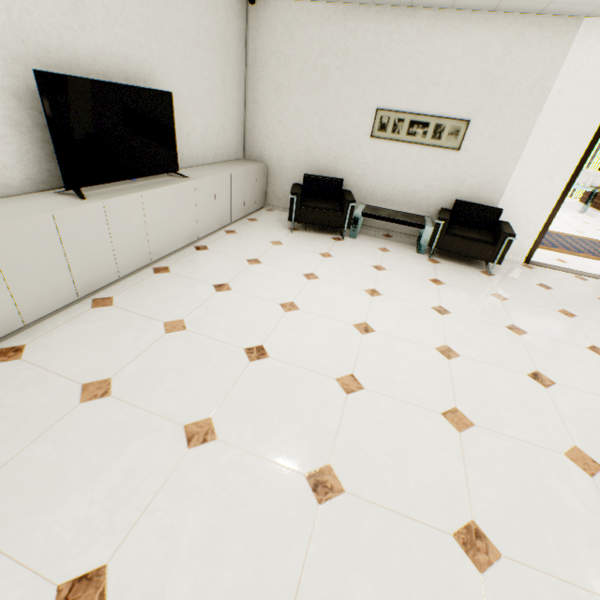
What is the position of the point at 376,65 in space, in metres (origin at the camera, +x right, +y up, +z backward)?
(1.11, 3.42, -4.36)

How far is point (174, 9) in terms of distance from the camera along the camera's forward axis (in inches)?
131

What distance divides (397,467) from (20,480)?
1.90 m

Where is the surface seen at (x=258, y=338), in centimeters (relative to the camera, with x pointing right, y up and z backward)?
(-35, -32, -250)

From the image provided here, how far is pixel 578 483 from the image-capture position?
69.0 inches

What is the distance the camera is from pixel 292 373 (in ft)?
7.27

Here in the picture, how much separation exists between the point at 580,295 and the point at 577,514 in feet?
11.9

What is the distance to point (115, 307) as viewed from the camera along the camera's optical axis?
8.64 feet

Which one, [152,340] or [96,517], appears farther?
[152,340]

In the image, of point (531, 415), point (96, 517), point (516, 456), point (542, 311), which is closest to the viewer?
point (96, 517)

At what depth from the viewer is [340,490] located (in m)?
1.56

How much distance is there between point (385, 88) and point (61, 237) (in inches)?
182

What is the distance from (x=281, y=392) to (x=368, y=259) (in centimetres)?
277

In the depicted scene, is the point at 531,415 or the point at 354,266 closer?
the point at 531,415

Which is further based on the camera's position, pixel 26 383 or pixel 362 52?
pixel 362 52

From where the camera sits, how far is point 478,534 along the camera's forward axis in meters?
1.46

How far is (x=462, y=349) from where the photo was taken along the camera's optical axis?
2727 millimetres

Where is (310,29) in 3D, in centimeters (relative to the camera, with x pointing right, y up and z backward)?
(16, 398, -441)

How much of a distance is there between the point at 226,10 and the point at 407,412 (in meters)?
5.46

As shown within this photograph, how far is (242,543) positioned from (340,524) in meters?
0.46

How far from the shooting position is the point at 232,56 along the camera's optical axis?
4.51m

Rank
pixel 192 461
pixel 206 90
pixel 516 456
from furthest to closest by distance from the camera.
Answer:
1. pixel 206 90
2. pixel 516 456
3. pixel 192 461

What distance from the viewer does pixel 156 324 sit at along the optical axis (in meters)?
2.50
